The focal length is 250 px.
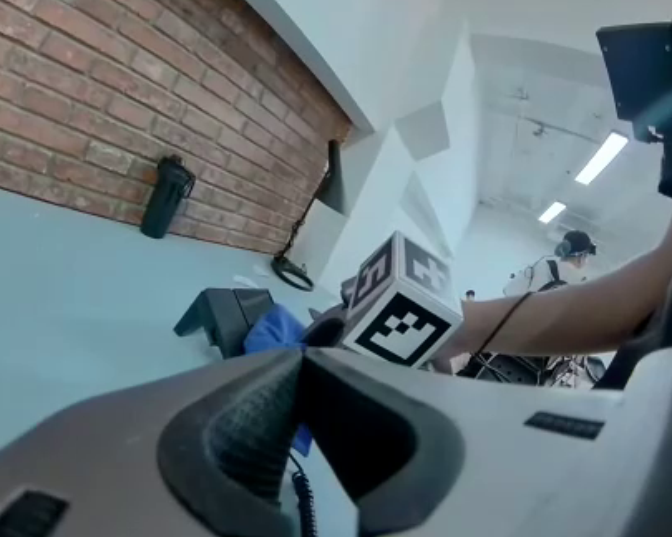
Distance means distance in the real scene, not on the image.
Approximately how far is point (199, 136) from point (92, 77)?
0.998ft

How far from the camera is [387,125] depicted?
953 mm

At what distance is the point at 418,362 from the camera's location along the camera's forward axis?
188mm

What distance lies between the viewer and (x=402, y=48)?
0.814m

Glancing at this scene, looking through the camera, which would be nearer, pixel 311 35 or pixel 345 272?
pixel 311 35

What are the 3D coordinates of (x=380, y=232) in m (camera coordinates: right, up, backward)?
(0.237, 0.183, -1.304)

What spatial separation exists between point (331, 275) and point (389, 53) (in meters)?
0.960

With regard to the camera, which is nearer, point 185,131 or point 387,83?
point 185,131

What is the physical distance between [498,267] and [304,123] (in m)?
5.632

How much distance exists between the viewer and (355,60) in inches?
25.78

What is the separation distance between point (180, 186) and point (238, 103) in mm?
299

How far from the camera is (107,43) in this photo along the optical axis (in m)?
0.252

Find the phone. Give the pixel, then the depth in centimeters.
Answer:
(218, 310), 27.5 centimeters

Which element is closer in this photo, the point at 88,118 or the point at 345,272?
the point at 88,118

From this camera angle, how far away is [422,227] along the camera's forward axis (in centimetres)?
298.0

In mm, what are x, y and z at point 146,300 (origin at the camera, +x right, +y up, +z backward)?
(-291, -62, -332)

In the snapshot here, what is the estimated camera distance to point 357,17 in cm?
56.2

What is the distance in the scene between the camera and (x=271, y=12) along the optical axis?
15.94 inches
